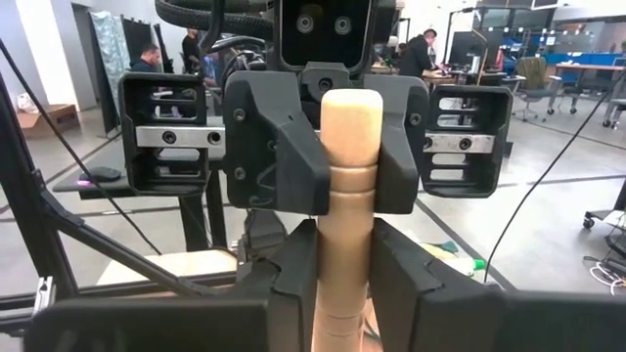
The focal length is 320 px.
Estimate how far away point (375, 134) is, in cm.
8.5
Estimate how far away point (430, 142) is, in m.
0.156
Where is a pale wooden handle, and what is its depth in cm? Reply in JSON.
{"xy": [350, 106], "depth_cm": 8.2}
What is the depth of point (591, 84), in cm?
569.9
